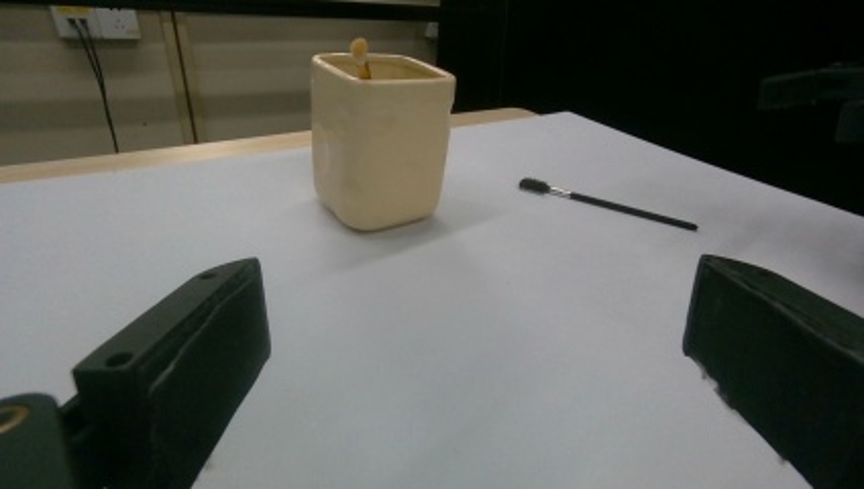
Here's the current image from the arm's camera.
would the cup at (380,117) be more than 7 cm across
[A] Yes
[B] No
=> [A] Yes
From the camera, how far is the makeup brush at (534,186)?
[A] 78.4 cm
[B] 42.3 cm
=> [B] 42.3 cm
